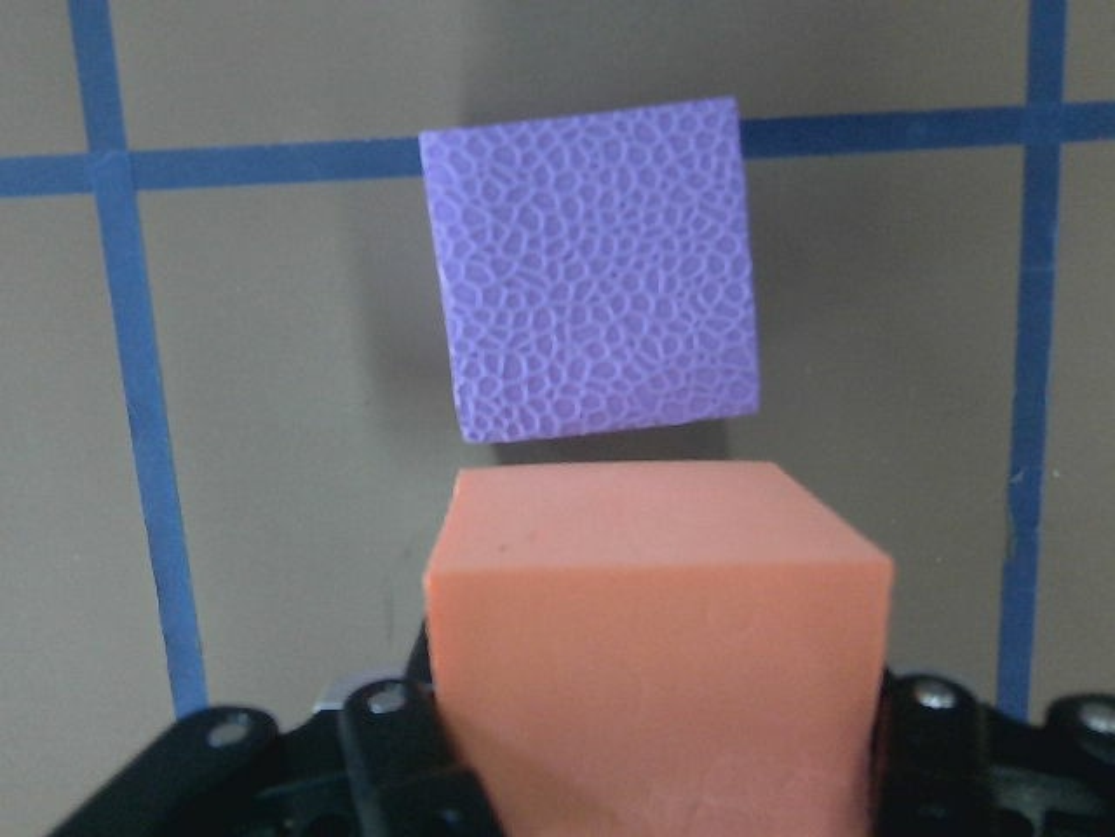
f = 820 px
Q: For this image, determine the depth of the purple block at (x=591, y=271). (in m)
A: 0.153 meters
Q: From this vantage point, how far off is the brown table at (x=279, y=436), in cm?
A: 22.1 centimeters
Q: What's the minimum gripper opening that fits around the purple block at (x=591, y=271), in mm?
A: 58 millimeters
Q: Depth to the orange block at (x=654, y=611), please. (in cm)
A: 11.2 centimeters
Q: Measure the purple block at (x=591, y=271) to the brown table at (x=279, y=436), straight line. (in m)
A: 0.112 meters
